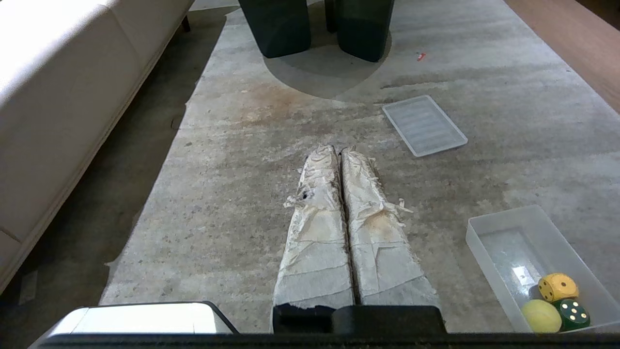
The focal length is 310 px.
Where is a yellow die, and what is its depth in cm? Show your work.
Position in the image: (558, 287)
Edges: (554, 273), (561, 299)
Apparent size = √((561 − 554)² + (299 − 273)²) = 27 px
Actual size ≈ 5.3 cm
Depth = focal length × actual size ÷ apparent size = 310 × 5.3 ÷ 27 = 60.9 cm
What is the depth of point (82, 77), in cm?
91.9
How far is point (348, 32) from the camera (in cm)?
135.8
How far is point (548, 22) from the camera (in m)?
1.433
